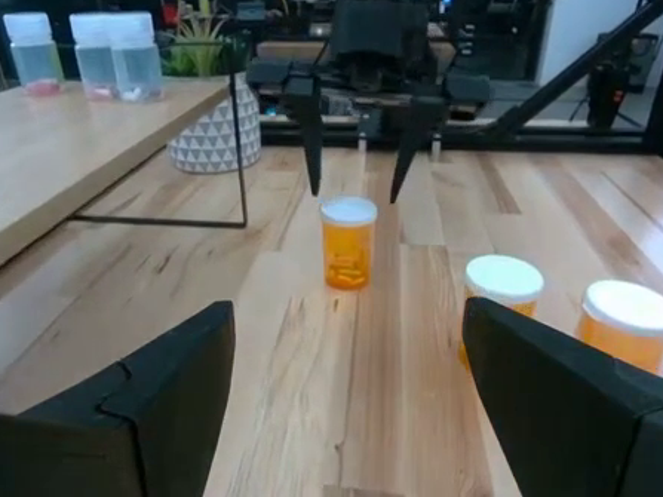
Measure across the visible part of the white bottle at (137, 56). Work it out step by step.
Physical span ≈ 3.3 cm
Edges: (113, 60), (157, 53)
Apparent span = √((157 − 113)² + (60 − 53)²) = 45 px
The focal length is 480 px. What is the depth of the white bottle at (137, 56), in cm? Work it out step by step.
Distance from the camera = focal length × physical span ÷ apparent span = 480 × 3.3 ÷ 45 = 35.2 cm
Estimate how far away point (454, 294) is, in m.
0.387
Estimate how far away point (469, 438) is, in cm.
26.6
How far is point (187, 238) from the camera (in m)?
0.486
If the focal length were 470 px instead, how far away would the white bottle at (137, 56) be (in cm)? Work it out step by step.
Distance from the camera = focal length × physical span ÷ apparent span = 470 × 3.3 ÷ 45 = 34.5 cm
